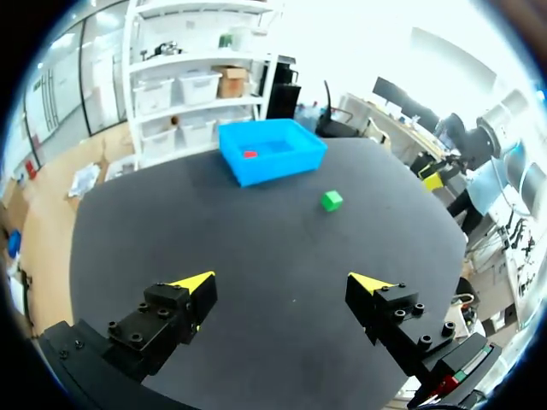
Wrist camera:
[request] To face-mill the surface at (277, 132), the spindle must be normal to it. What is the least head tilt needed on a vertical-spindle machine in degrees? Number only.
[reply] 86
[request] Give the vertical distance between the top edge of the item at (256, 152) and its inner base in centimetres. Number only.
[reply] 6.7
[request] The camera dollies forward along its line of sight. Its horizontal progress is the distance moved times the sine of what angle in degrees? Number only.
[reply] 43
